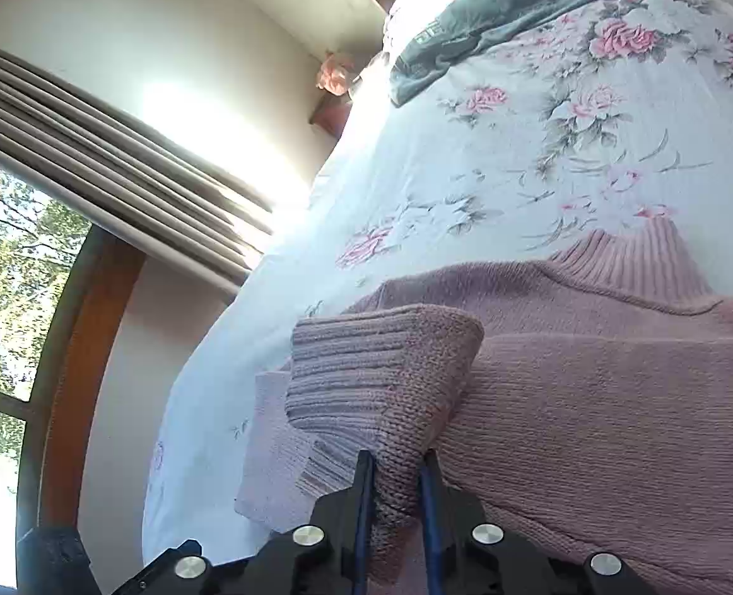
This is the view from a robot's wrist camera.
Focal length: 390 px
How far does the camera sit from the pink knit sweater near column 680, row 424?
About 12.4cm
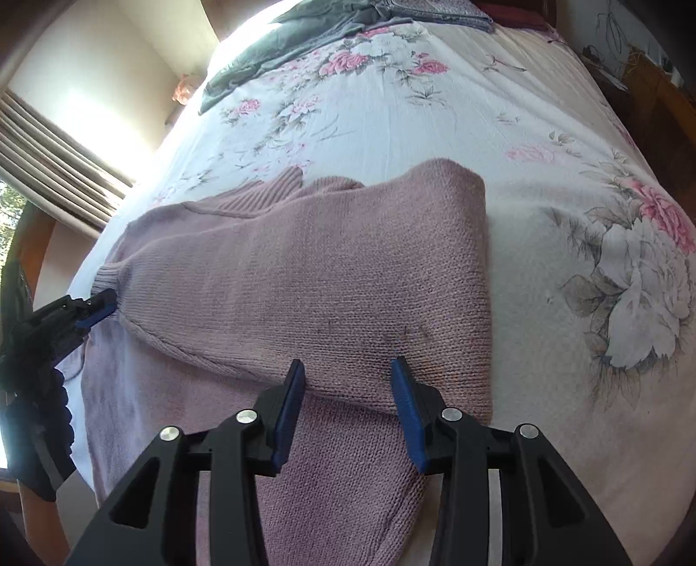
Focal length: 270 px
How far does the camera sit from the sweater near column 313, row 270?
About 15.3cm
